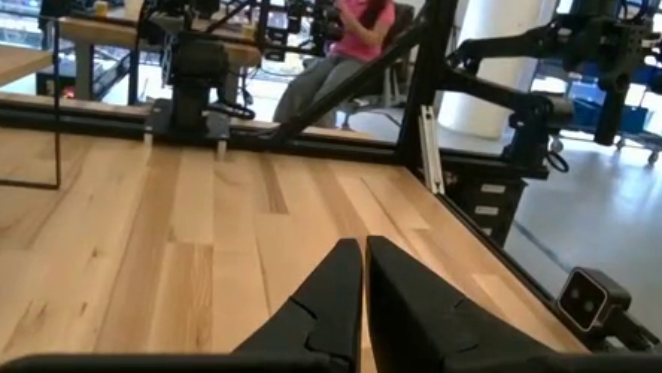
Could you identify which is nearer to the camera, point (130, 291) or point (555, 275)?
point (130, 291)

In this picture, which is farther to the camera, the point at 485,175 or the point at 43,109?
the point at 485,175

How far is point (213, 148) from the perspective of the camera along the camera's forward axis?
0.728 m

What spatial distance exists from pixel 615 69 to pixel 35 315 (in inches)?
31.01

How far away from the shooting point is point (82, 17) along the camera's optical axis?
1.899 m

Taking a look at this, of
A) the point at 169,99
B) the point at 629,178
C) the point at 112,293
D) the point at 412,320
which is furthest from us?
the point at 629,178

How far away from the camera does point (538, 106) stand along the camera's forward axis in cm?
86.6

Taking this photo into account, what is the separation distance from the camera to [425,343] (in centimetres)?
6.4

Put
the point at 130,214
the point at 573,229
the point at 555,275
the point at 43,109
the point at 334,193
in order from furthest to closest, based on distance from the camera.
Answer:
the point at 573,229
the point at 555,275
the point at 43,109
the point at 334,193
the point at 130,214

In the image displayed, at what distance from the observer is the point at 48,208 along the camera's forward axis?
1.543ft

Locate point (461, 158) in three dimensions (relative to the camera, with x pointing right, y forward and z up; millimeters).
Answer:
(228, 855, 49)

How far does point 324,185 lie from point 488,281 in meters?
0.257

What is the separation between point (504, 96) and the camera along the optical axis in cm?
93.8

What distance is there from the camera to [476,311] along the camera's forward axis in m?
0.071

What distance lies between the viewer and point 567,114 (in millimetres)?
862

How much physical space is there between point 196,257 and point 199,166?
238 mm

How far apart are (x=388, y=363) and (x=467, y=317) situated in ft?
0.072

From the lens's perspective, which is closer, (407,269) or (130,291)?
(407,269)

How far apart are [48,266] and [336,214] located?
314mm

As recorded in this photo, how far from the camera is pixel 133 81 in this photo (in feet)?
9.511

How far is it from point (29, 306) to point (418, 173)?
59.3 cm

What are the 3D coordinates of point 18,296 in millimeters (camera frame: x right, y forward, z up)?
(-229, 346, -80)

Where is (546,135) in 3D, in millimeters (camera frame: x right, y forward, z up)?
(384, 871, 92)
